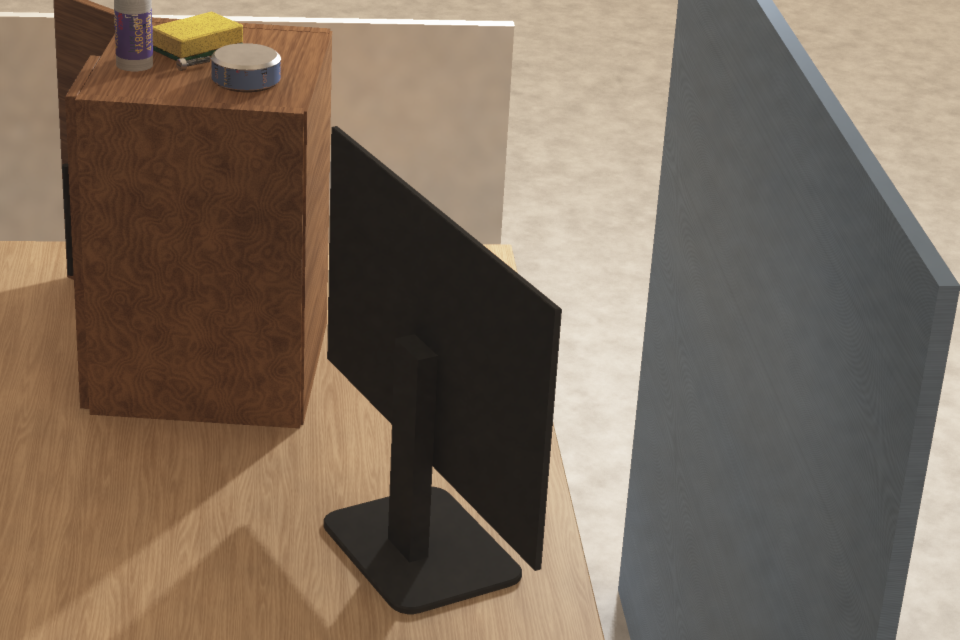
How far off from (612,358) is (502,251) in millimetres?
1145

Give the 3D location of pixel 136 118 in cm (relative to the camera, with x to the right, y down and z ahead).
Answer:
(-41.4, -24.3, 241.8)

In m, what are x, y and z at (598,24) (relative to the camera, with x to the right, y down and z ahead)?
(0.357, -0.891, 6.053)

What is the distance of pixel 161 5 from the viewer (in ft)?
19.69

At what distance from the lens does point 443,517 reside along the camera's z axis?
7.966 feet

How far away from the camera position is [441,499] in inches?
96.97

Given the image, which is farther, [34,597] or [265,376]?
[265,376]

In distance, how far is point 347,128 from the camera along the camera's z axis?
324.3cm

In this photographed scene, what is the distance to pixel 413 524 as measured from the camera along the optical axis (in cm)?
231.8

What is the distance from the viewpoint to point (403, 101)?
127.16 inches

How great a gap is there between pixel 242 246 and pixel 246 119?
0.558ft

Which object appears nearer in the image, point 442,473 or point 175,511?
point 442,473

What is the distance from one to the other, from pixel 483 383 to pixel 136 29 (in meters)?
0.69

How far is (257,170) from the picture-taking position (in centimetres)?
244.4

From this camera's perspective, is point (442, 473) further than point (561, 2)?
No

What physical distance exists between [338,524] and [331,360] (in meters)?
0.22

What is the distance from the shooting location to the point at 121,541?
7.762ft
